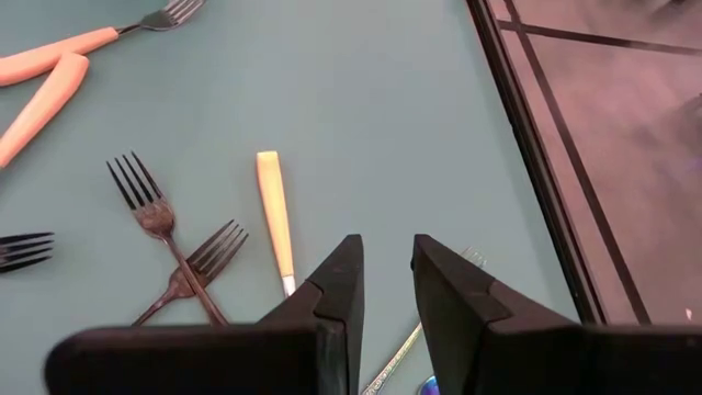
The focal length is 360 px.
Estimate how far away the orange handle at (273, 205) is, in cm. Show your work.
True span ≈ 10.7 cm
Endpoints: (266, 151), (284, 275)
Apparent span = √((284 − 266)² + (275 − 151)²) = 125 px
Distance = focal length × true span ÷ apparent span = 360 × 10.7 ÷ 125 = 30.8 cm
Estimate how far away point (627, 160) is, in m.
1.858
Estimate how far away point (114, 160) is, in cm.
28.5
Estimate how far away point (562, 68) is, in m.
2.000
